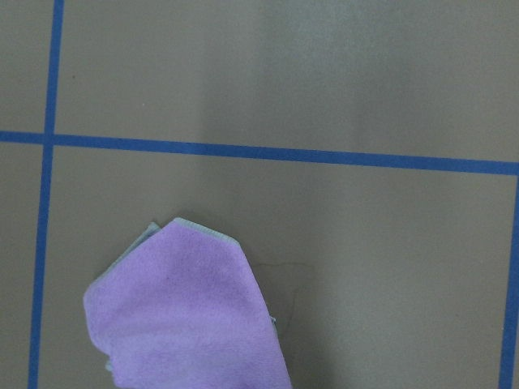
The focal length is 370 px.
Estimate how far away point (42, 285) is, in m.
0.346
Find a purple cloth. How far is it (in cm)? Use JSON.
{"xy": [177, 315], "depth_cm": 29.0}
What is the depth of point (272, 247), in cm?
31.6
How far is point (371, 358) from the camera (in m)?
0.305
